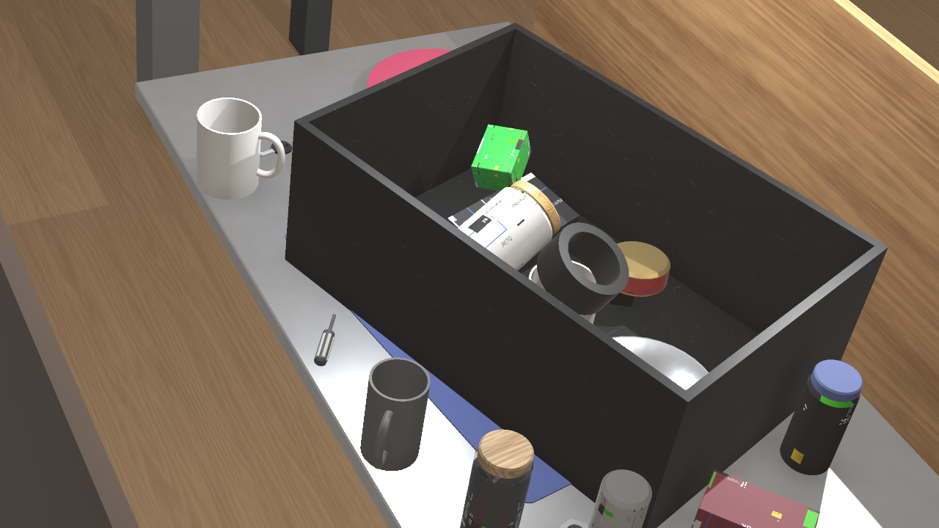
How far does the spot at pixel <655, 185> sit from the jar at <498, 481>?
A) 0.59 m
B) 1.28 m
A
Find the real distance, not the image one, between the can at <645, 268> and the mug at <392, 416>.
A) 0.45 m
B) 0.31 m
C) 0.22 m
A
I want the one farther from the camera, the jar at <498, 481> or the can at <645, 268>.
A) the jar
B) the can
B
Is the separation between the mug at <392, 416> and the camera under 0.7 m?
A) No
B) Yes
A
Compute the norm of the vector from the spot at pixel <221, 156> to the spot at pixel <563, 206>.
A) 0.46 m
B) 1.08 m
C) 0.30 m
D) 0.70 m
A
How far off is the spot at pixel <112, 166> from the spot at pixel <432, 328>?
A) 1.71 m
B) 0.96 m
A
